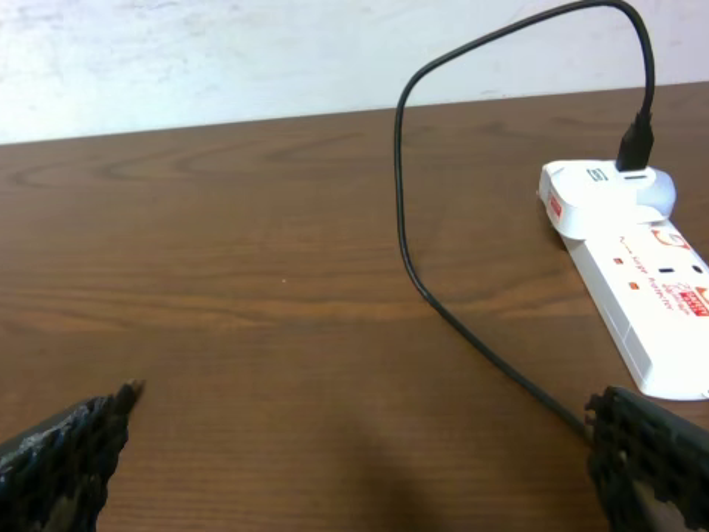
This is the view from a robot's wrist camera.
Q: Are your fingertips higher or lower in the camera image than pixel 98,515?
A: Higher.
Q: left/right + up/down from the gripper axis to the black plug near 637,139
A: 0.176m right and 0.020m up.
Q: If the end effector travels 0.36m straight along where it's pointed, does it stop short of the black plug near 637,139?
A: No.
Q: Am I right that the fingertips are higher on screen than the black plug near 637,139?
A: No.
